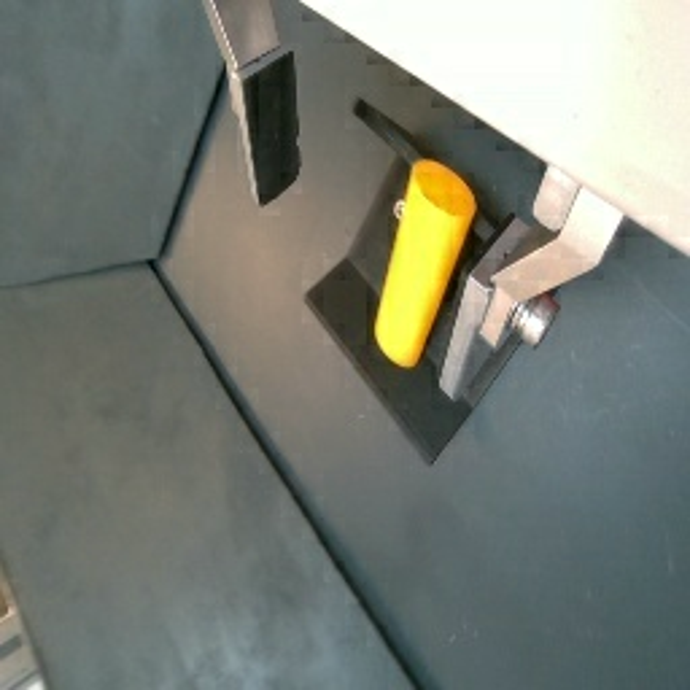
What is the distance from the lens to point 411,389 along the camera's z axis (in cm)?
27.1

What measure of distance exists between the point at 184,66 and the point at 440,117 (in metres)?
0.219

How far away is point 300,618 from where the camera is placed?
32.1cm

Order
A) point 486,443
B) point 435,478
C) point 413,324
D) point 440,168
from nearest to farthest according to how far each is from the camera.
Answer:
1. point 440,168
2. point 413,324
3. point 486,443
4. point 435,478

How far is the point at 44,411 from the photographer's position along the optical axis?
379mm

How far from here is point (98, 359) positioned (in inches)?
15.57

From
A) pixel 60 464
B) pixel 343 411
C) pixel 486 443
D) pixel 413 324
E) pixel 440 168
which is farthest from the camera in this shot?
pixel 60 464

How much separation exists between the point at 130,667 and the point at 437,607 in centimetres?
23.1

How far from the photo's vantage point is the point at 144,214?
0.402 meters

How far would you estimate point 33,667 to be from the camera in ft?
1.161

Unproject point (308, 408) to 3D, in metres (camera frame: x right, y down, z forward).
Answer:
(-0.024, 0.039, 0.347)

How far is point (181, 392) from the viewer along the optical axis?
383 mm

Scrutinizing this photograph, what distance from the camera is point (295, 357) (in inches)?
13.76

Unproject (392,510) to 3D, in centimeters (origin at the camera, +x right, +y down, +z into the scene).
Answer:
(4.1, 9.3, 31.4)

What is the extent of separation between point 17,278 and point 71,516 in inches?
7.98

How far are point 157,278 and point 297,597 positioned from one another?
0.270 m

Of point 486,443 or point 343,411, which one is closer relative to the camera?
point 486,443

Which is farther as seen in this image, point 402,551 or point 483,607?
point 402,551

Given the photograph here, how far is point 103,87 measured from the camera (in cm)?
35.2

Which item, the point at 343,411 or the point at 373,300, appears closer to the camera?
the point at 373,300

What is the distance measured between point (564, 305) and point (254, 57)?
0.651ft

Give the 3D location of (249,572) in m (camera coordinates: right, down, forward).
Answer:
(-0.070, 0.136, 0.332)

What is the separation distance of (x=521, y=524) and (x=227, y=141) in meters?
0.321
